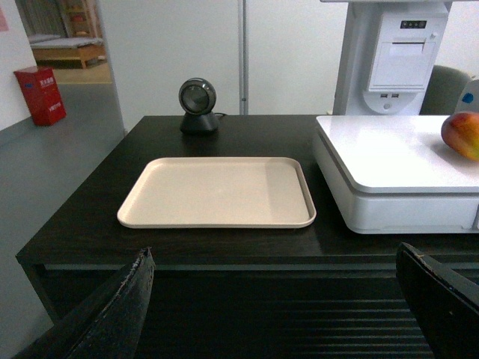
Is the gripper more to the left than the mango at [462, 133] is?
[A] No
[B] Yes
B
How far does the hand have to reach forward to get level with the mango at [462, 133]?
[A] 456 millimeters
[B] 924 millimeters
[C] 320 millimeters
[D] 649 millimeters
C
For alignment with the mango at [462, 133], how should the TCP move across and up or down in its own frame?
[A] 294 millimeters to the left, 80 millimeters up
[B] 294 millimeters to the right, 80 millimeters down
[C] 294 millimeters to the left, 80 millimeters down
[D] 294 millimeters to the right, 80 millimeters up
B
